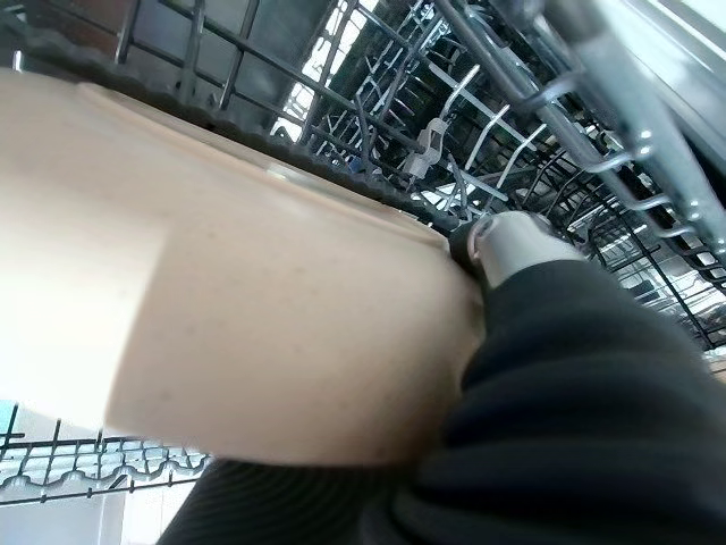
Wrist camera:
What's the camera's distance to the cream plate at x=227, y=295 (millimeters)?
63mm
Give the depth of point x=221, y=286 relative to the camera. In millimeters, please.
63mm
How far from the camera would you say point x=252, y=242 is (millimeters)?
67mm
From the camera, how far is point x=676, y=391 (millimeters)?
40mm
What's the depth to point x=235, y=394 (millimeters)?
62mm
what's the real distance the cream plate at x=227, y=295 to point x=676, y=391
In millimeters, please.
66mm
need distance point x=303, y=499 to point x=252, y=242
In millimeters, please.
47mm
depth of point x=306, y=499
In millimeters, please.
61mm
